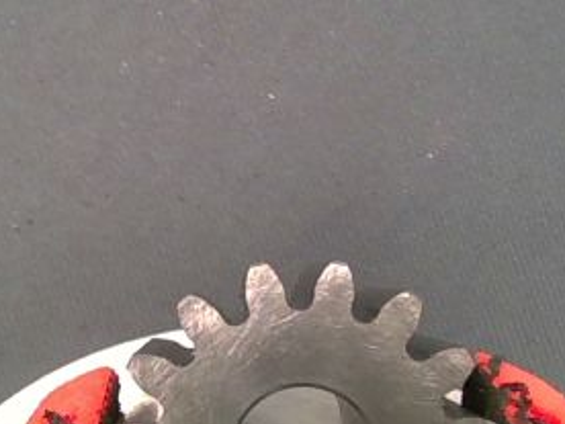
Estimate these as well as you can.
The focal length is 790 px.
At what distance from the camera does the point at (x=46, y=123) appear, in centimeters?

14.1

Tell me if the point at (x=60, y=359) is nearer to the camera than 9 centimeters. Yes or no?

no

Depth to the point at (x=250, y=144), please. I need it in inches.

5.7

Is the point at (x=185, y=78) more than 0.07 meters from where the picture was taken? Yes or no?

yes

